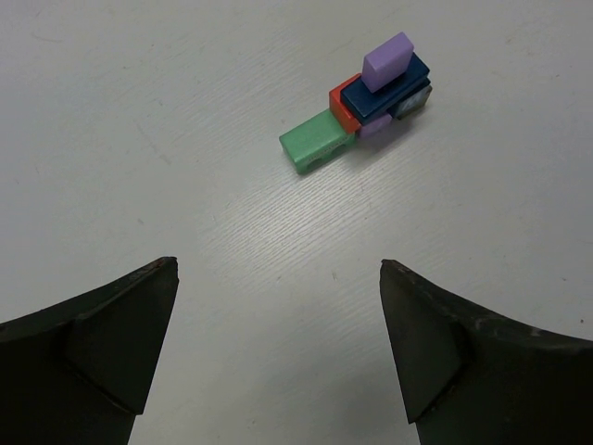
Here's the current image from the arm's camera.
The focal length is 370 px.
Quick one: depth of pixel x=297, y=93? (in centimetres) 34.7 cm
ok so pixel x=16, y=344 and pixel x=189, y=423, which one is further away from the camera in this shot pixel x=189, y=423
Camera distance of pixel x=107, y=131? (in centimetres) 36.8 cm
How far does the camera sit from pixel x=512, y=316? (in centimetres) 29.7 cm
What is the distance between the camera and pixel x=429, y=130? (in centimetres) 32.7 cm
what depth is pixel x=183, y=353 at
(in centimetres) 32.8 cm
